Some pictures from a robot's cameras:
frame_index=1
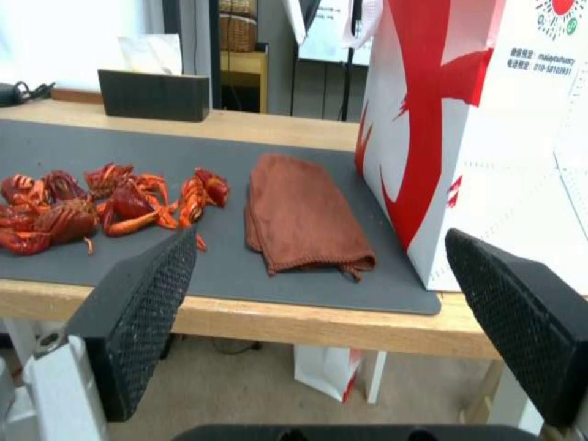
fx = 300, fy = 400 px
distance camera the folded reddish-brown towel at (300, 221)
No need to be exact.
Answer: Somewhere near 337 millimetres.
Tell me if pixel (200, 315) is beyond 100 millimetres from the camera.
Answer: Yes
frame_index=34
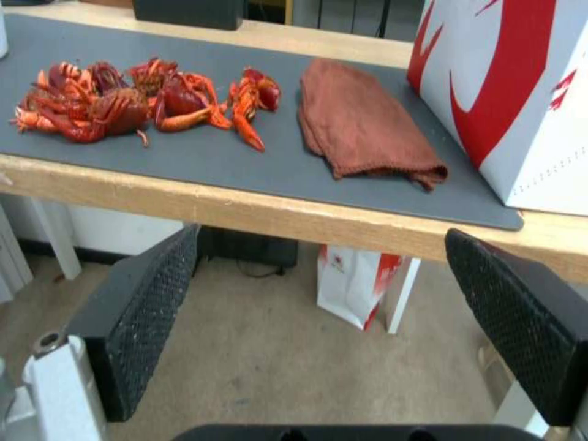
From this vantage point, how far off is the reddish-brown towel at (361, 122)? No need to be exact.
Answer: Looks like 316 millimetres.
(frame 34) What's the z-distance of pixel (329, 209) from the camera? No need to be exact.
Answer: Somewhere near 237 millimetres.
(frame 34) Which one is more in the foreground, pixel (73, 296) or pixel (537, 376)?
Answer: I'd say pixel (537, 376).
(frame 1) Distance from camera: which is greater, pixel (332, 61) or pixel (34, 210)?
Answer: Pixel (332, 61), I'd say.
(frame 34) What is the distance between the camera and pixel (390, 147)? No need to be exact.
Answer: The depth is 285 millimetres.
